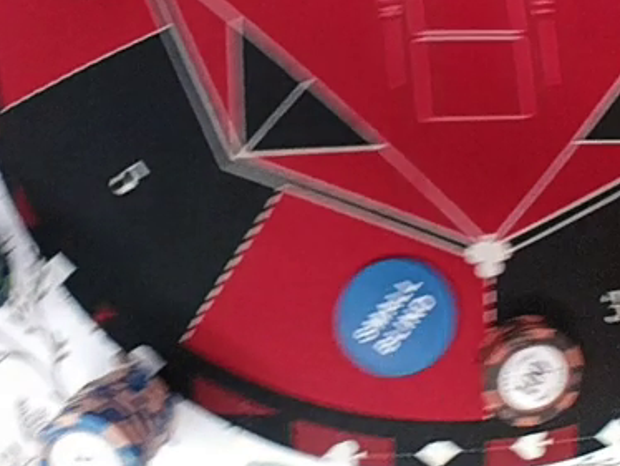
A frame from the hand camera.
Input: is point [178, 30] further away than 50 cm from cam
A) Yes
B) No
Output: B)
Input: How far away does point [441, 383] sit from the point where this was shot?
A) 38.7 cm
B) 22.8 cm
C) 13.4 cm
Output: B)
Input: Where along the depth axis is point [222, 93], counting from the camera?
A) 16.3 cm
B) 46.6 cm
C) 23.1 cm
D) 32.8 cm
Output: C)
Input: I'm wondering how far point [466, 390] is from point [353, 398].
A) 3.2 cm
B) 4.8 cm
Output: B)
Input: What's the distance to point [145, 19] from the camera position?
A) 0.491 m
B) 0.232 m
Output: B)
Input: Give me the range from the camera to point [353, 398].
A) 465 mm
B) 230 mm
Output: B)
